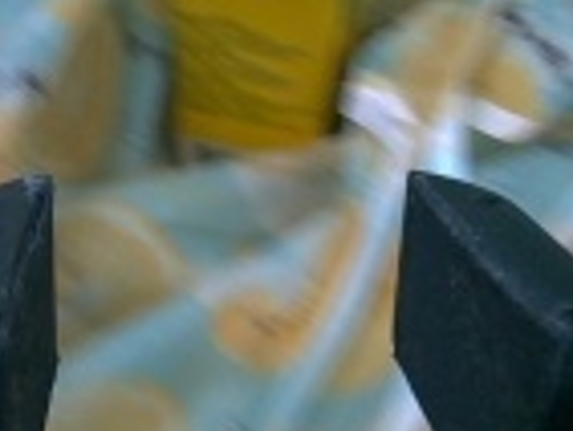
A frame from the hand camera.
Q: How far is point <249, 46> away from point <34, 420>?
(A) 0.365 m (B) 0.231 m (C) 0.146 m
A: C
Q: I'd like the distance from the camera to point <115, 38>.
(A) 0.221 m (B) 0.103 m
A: A
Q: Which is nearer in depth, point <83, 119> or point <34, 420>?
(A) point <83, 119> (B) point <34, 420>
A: B
